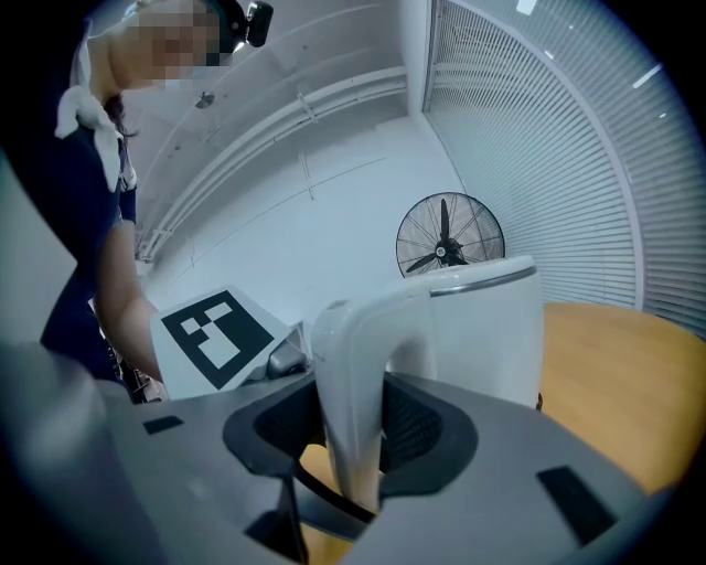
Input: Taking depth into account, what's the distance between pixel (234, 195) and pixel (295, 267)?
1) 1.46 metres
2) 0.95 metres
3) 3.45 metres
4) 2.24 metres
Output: 1) 1.46 metres
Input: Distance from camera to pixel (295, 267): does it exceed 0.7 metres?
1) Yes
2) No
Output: 1) Yes
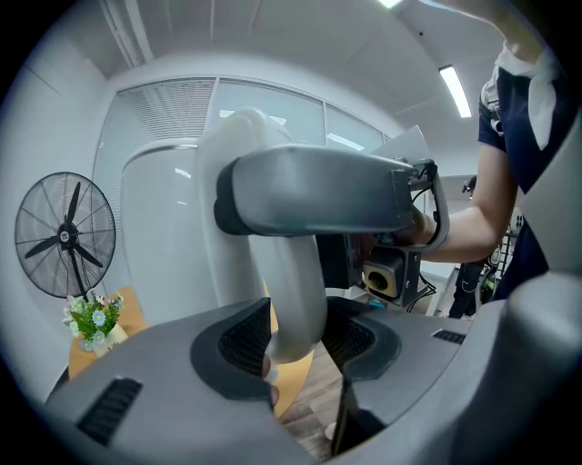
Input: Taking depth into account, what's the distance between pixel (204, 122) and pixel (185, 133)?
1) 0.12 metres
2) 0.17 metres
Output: 2) 0.17 metres
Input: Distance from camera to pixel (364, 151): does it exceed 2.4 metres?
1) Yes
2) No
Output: 2) No
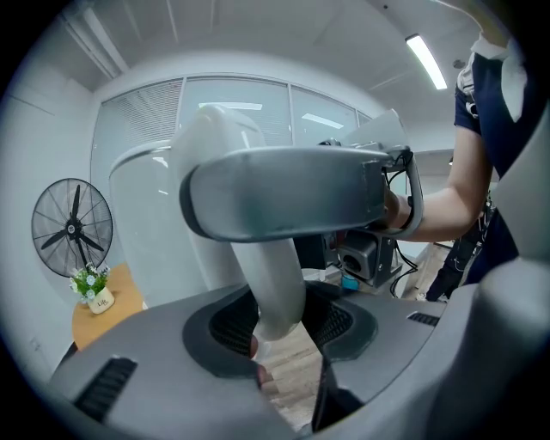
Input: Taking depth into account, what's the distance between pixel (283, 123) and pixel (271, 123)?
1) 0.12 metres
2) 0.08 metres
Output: 1) 0.12 metres
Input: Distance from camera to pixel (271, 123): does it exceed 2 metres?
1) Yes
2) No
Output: 2) No
